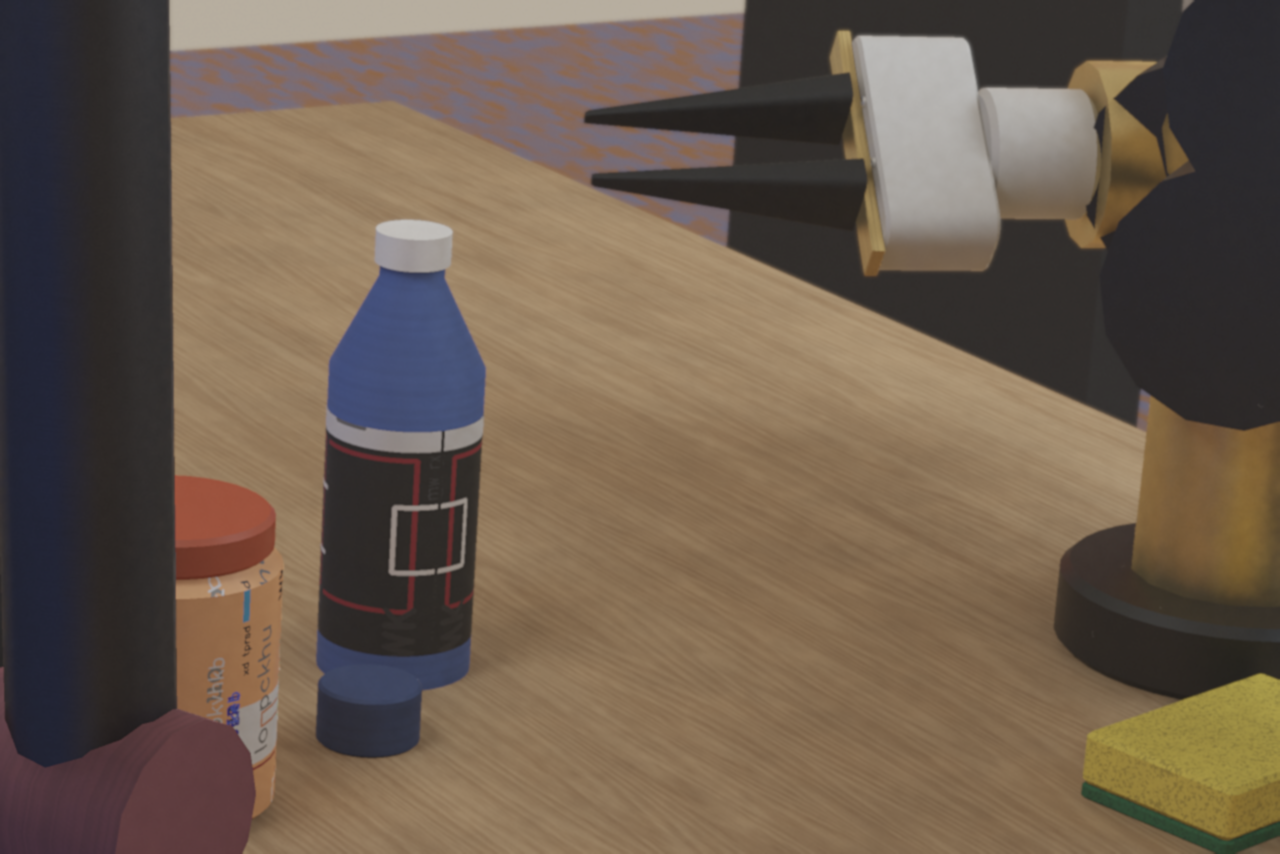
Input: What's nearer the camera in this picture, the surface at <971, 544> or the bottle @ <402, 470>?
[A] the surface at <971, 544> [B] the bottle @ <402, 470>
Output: B
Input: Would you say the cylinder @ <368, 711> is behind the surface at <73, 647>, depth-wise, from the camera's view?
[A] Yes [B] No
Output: A
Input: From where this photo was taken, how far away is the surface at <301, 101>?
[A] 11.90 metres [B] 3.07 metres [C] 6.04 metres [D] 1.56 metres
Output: C
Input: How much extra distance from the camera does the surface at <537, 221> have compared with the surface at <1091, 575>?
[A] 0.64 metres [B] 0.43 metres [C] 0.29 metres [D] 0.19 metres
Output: A
